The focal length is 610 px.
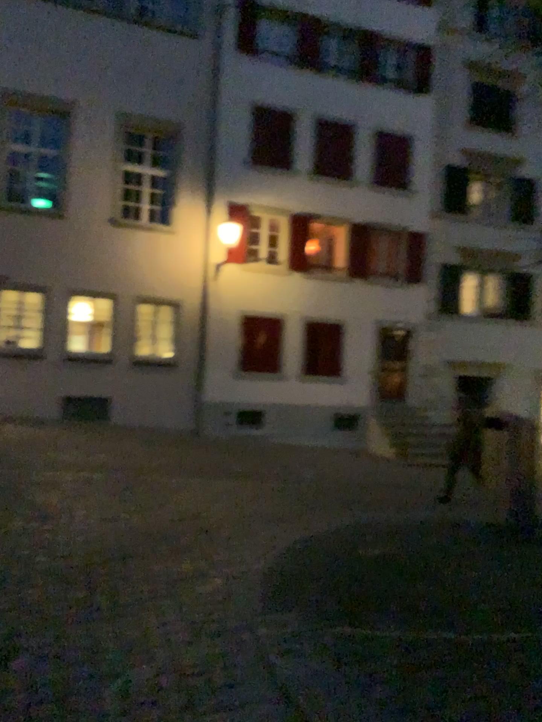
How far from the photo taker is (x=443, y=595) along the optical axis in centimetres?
374

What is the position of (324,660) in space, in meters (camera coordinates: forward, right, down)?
(2.67, 0.24, 1.35)

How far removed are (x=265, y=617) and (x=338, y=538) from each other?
64.2 inches

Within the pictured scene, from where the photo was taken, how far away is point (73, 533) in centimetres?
459

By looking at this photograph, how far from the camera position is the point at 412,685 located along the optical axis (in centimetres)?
248

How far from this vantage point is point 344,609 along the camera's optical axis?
11.0 ft

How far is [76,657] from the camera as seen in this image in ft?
8.97

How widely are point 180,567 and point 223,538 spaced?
749 millimetres

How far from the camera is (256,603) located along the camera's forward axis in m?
3.48

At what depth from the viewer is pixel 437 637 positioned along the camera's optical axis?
304 centimetres

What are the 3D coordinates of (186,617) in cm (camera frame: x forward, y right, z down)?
(328, -45, 143)

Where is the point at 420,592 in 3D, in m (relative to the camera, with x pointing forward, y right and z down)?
(3.77, 0.94, 1.49)

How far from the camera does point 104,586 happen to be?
3.64 meters

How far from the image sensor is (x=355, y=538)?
4840 millimetres
